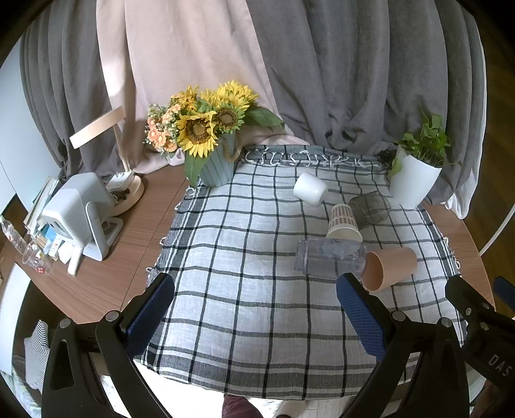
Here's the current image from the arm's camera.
Which side of the brown paper cup at <391, 268>, right or left as the camera sees it, would you poke so that it slides farther from the sunflower vase?
Answer:
left
From the camera's viewpoint, would 'go left of the white cup at <310, 190>' be a good hint for finding the sunflower vase?
Answer:
yes
If the white cup at <310, 190> tows the brown paper cup at <391, 268> behind it, which way is the pair heading in the image, right or left?
Answer:
left
If the image is split into two equal columns numbered 0 and 1 from the right, which holds the patterned paper cup at <343, 222>, column 0 or column 1?
Answer:
column 0
